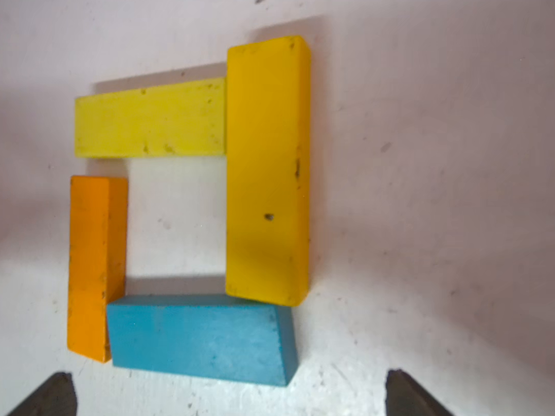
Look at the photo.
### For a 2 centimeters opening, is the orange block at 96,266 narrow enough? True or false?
False.

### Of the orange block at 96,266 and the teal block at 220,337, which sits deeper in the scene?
The orange block.

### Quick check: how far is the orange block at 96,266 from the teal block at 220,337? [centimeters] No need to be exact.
Approx. 8 centimeters.

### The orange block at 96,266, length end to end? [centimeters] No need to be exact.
Approx. 9 centimeters.

